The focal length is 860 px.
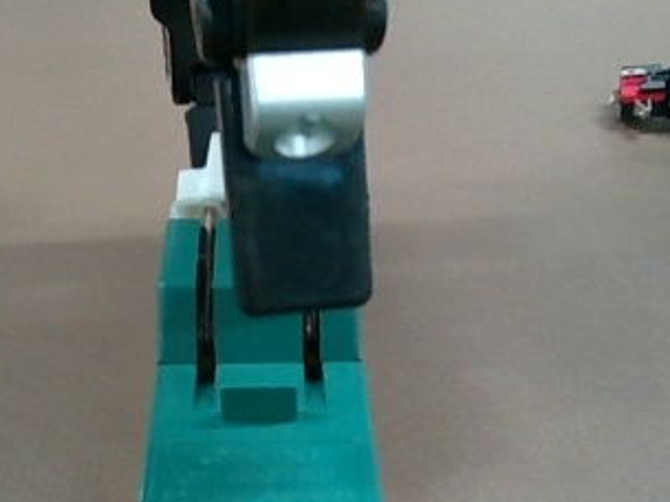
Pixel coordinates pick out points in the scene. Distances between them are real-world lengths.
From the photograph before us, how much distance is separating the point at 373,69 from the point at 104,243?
184 mm

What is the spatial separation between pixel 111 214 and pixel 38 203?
0.03 m

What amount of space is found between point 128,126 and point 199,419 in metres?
0.21

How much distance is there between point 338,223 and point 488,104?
26.7cm

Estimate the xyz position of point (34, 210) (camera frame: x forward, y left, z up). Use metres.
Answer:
(0.292, 0.103, 0.014)

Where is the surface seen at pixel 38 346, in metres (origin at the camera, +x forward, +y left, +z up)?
(0.229, 0.081, -0.026)

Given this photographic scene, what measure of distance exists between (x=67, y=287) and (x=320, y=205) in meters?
0.15

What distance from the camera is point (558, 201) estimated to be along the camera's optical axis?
0.31 metres

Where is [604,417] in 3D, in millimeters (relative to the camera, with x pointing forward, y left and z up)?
(212, -67, -42)

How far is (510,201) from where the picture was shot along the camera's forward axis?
12.07 inches

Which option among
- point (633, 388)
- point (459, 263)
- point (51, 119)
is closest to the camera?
point (633, 388)

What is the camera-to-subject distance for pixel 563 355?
9.18 inches

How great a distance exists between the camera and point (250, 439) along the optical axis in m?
0.16

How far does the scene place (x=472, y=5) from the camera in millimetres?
498

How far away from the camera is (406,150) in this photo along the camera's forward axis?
1.115ft

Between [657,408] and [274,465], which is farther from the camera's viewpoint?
[657,408]

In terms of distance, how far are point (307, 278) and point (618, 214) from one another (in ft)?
0.66

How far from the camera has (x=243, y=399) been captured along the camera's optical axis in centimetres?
16.1

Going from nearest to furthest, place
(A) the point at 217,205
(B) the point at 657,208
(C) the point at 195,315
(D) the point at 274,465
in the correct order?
(D) the point at 274,465
(C) the point at 195,315
(A) the point at 217,205
(B) the point at 657,208

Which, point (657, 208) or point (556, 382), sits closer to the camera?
point (556, 382)

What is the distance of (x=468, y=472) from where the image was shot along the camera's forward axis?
0.19 meters

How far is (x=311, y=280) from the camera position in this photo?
5.00 inches

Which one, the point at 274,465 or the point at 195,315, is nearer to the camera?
the point at 274,465
